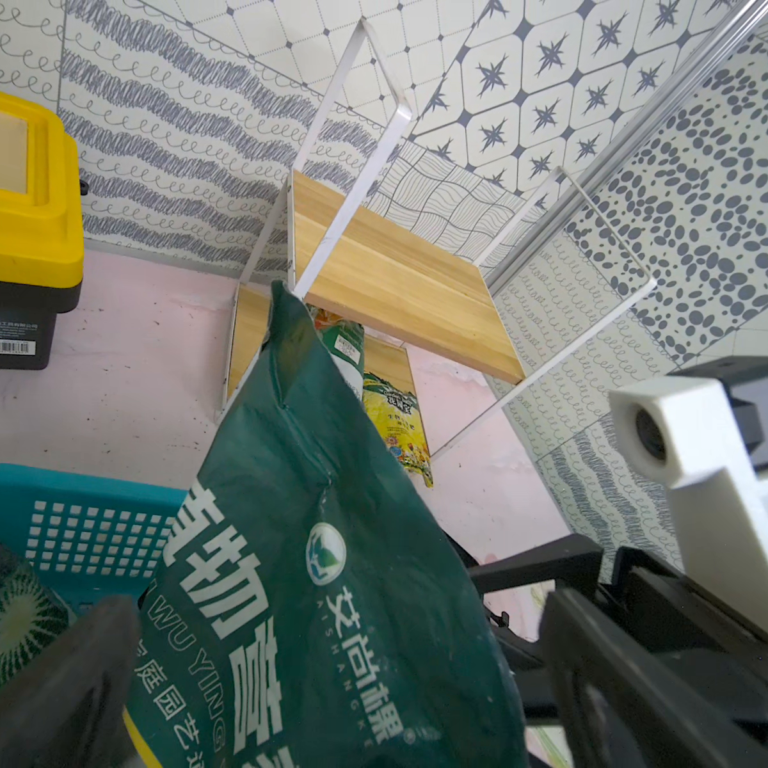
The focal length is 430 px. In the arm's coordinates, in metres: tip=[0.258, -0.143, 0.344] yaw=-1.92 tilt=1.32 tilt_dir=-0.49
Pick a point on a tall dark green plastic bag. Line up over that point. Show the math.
Tall dark green plastic bag: at (319, 651)
Where the gripper would land: (209, 713)
Gap right in the picture ≈ 0.017 m
Gap up in the picture ≈ 0.007 m
Picture right, in the arm's axes = (cos(yaw), sin(yaw)) = (cos(-1.92), sin(-1.92)) = (-0.342, -0.940)
Picture up, in the arm's axes = (-sin(yaw), cos(yaw)) = (0.940, -0.342)
Move = gap right × picture right + gap up × picture up = 0.017 × (-0.342, -0.940) + 0.007 × (0.940, -0.342) = (0.001, -0.018) m
Target = tip + move = (0.258, -0.143) + (0.001, -0.018) = (0.259, -0.161) m
Distance to move = √(0.001² + (-0.018)²) = 0.018 m
Lined up before moving (within 0.02 m)? 0.018 < 0.02, so yes
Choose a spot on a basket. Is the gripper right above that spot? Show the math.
Basket: at (89, 526)
Where the gripper would land: (209, 713)
Gap right in the picture ≈ -0.073 m
Gap up in the picture ≈ 0.120 m
Picture right, in the arm's axes = (cos(yaw), sin(yaw)) = (cos(-1.92), sin(-1.92)) = (-0.342, -0.940)
Picture up, in the arm's axes = (-sin(yaw), cos(yaw)) = (0.940, -0.342)
Move = gap right × picture right + gap up × picture up = -0.073 × (-0.342, -0.940) + 0.120 × (0.940, -0.342) = (0.138, 0.028) m
Target = tip + move = (0.258, -0.143) + (0.138, 0.028) = (0.396, -0.115) m
Distance to move = √(0.138² + 0.028²) = 0.141 m
Lined up (within 0.02 m)? 0.141 ≥ 0.02, so no
